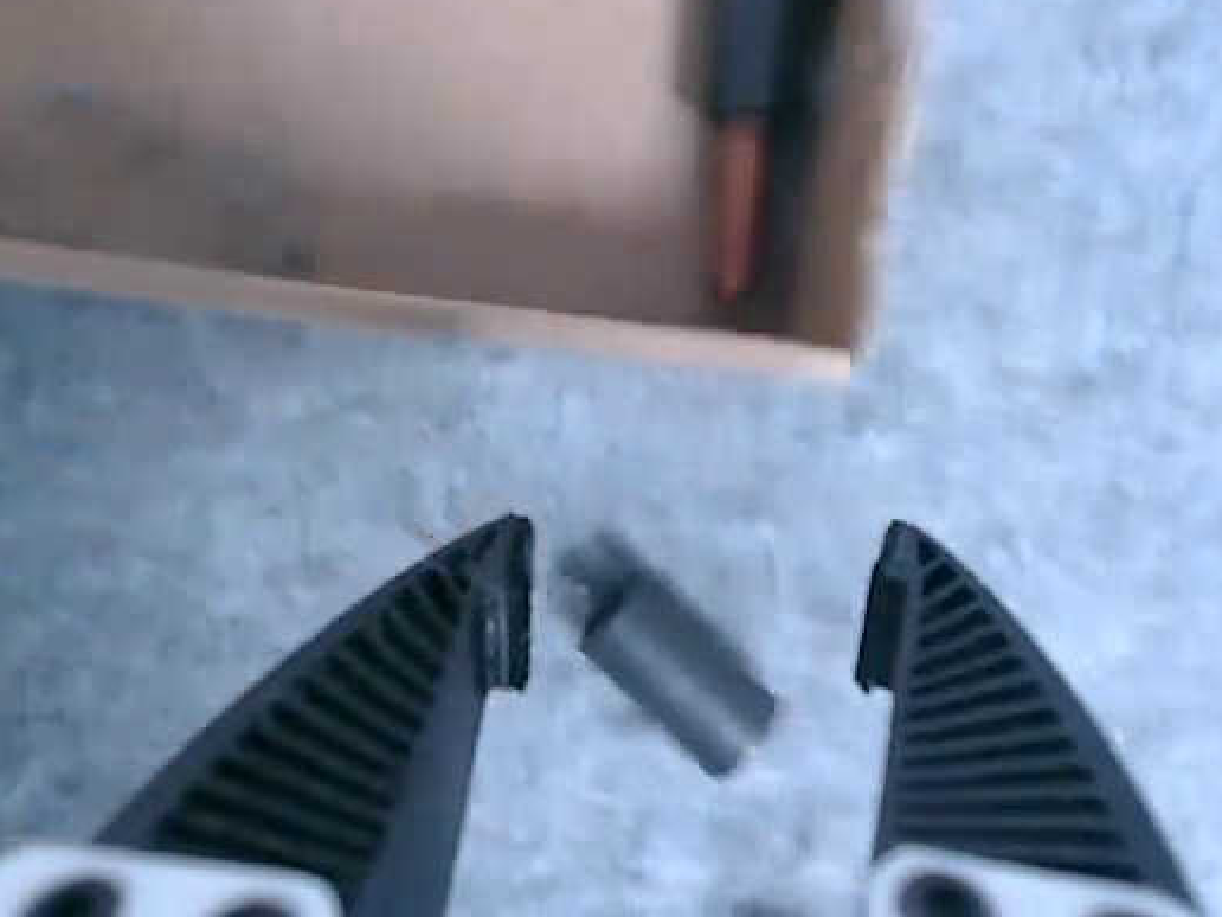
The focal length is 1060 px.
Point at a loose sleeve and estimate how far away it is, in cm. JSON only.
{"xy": [669, 662], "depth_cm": 17.6}
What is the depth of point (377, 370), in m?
0.192
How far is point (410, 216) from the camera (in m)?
0.191
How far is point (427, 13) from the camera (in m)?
0.191
